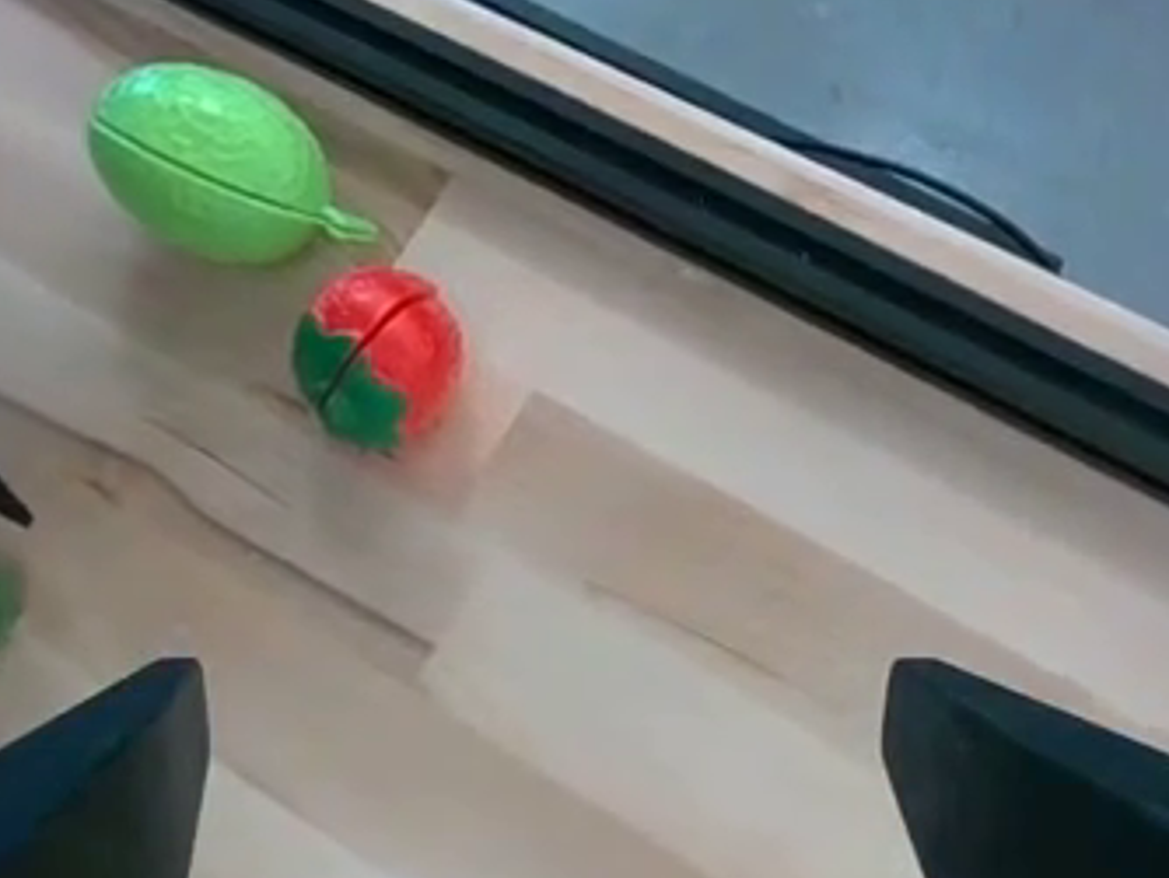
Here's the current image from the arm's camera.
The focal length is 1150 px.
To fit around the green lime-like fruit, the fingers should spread 0.051 m.
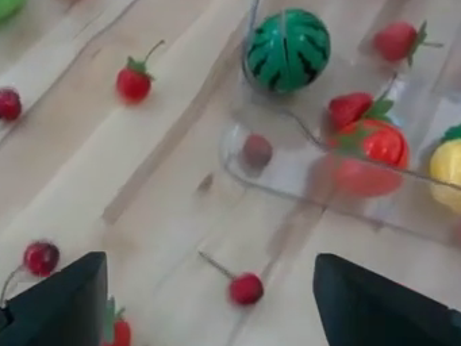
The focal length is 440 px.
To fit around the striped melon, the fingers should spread 0.057 m.
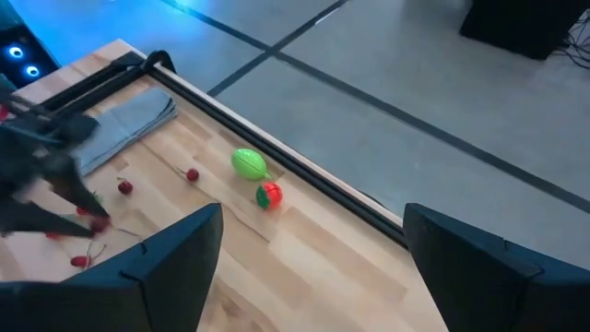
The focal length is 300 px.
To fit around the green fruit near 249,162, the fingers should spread 0.061 m.
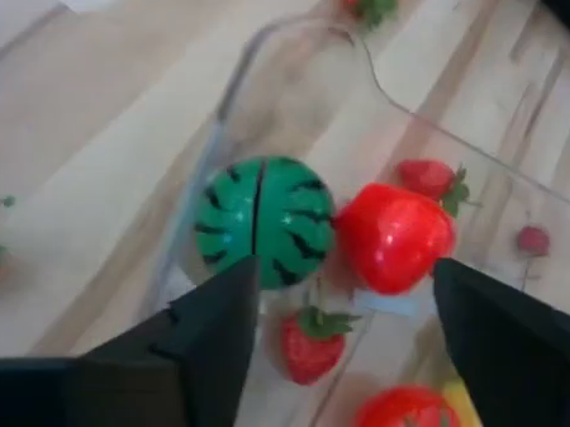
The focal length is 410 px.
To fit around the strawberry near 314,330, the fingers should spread 0.031 m.
